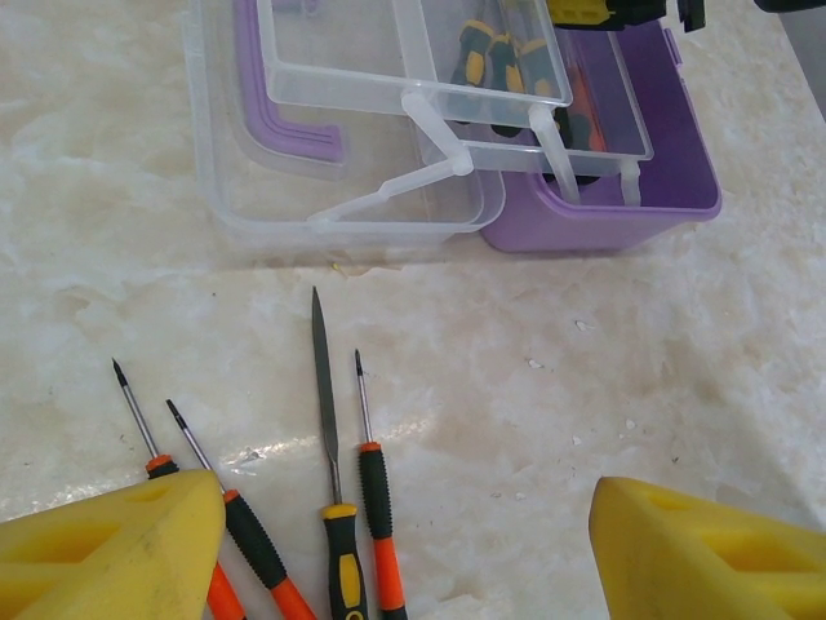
If the screen darkens row by row starting at the top, which of the file at (324, 388) or the purple handle at (289, 128) goes dark first?
=> the purple handle
Someone sees this photo reflected in a mirror. Which half, right or left, should they look at to find the part of the box at (608, 213)?
=> left
Panning which way, right or left, would be sensible if you want the box at (608, 213) centred in the shot?
=> right
